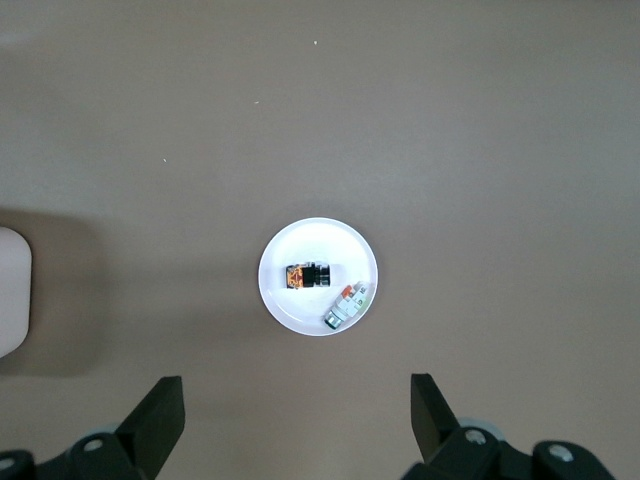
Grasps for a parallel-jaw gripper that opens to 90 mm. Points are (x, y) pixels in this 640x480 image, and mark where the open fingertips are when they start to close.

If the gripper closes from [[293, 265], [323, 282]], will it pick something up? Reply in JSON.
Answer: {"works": false, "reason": "too_narrow"}

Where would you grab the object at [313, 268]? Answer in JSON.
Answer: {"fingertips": [[307, 257], [309, 290]]}

